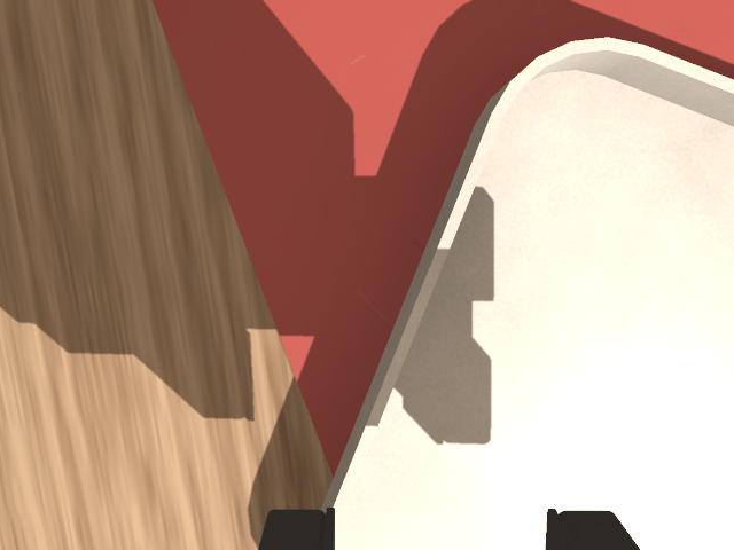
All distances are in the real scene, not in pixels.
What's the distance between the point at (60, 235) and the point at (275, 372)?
6.2 centimetres.

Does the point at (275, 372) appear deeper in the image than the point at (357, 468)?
Yes.

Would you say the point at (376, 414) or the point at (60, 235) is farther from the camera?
The point at (60, 235).

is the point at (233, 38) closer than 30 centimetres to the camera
Yes.

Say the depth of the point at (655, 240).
14.7 centimetres.

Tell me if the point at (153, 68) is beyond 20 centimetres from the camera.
No.

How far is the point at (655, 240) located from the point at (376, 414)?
7.5 centimetres.

